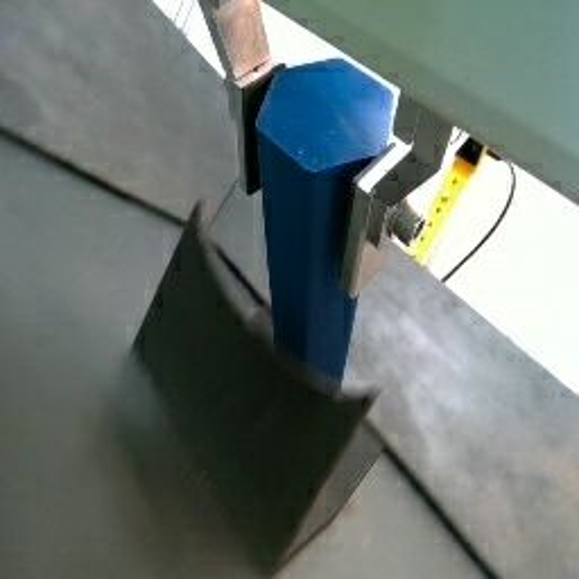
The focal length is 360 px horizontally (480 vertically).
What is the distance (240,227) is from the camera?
50.1 centimetres

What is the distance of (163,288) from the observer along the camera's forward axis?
0.195m

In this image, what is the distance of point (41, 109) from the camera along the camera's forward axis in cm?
31.6

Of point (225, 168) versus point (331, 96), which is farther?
point (225, 168)

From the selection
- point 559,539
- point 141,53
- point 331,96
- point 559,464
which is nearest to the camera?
point 331,96

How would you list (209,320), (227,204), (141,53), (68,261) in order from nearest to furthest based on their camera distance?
(209,320) < (68,261) < (141,53) < (227,204)

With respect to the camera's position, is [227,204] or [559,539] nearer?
[559,539]

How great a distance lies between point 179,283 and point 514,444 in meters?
0.344

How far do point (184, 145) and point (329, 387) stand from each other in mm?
398

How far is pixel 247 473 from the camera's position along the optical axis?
156 millimetres

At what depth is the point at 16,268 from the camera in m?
0.186

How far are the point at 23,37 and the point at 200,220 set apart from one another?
259 millimetres

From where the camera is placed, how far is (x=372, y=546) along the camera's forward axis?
21.4cm

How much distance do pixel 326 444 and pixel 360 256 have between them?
0.057 m

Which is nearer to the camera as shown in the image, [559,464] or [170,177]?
[559,464]

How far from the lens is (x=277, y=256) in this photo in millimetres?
147

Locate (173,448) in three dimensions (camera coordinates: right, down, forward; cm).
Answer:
(-5.1, 5.5, 16.5)

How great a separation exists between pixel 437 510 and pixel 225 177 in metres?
0.420

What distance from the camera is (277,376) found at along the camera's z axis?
6.05 inches

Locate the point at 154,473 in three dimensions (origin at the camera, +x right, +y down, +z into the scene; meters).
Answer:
(-0.054, 0.058, 0.149)

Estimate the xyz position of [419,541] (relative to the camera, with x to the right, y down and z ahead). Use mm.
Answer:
(101, 138, 258)

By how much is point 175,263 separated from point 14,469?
10.1cm

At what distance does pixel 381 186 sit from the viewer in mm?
105
